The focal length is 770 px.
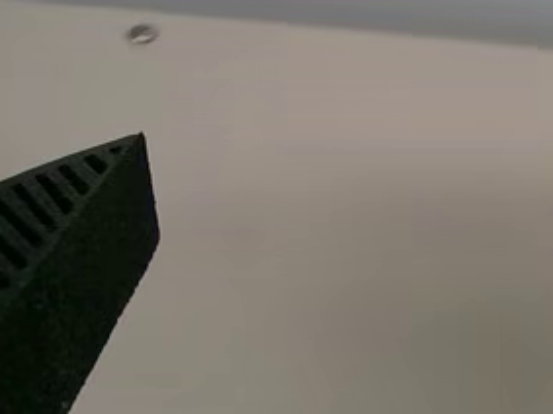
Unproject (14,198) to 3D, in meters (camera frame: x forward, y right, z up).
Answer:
(0.119, -0.037, 0.002)

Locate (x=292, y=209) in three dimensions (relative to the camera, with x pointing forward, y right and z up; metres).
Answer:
(0.338, 0.007, -0.001)

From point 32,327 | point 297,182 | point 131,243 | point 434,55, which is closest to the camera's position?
point 32,327

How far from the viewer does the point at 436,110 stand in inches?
15.07

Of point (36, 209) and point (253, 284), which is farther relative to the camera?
point (253, 284)

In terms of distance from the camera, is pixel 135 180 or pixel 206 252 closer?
pixel 135 180

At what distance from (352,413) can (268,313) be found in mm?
51

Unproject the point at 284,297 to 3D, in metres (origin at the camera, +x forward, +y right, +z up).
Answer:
(0.311, 0.004, -0.036)

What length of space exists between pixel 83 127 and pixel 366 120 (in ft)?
0.428

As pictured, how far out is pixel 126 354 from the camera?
11.60 inches

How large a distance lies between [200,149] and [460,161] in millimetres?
123

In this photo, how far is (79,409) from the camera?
0.925ft

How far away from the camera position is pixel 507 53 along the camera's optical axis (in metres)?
0.417

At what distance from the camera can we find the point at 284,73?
390 mm

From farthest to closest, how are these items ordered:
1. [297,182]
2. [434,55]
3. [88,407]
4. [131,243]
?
[434,55] → [297,182] → [88,407] → [131,243]

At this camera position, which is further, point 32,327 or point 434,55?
point 434,55

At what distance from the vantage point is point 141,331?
30.0 centimetres

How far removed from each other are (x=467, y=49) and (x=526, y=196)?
0.106m

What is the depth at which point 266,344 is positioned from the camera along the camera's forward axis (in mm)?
299

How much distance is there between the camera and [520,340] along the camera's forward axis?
1.000ft

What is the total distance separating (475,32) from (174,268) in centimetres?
25.8

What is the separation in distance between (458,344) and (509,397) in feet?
0.093

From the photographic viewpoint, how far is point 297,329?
304mm
